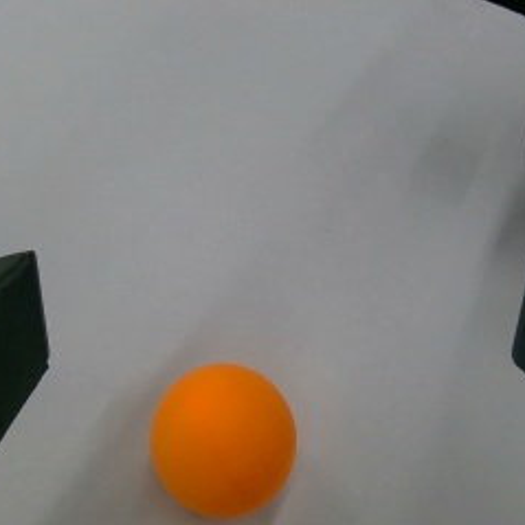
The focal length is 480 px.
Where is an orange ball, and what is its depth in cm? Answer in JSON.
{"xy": [222, 438], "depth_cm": 11.8}
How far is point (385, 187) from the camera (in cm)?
22.8
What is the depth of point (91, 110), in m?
0.23
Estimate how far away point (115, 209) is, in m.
0.20
